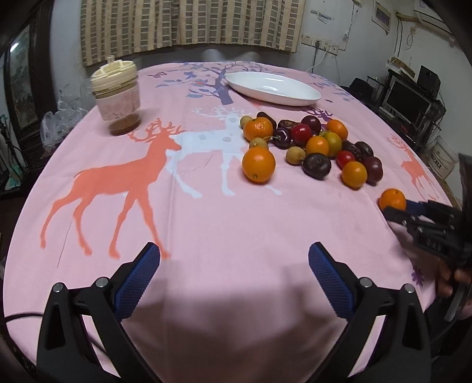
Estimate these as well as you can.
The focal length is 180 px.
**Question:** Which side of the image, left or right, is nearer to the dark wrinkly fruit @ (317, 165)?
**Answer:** right

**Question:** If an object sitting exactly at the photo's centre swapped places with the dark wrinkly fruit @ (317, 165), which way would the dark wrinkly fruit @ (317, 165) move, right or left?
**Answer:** left

